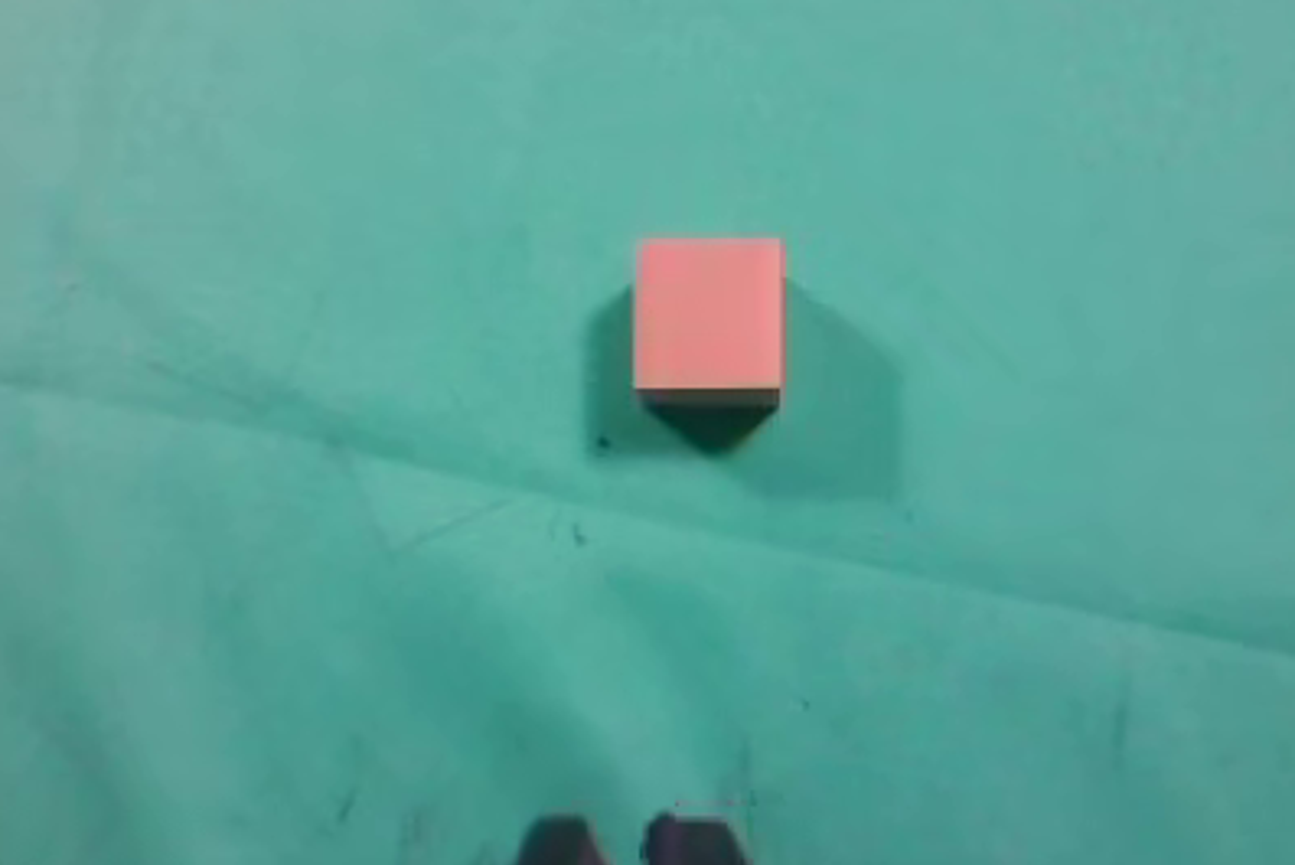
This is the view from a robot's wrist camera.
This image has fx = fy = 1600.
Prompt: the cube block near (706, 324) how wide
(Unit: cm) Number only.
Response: 3.2

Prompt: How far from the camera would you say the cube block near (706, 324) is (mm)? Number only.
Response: 340

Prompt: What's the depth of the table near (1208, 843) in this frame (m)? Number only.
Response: 0.350

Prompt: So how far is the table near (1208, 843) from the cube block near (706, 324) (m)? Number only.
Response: 0.157

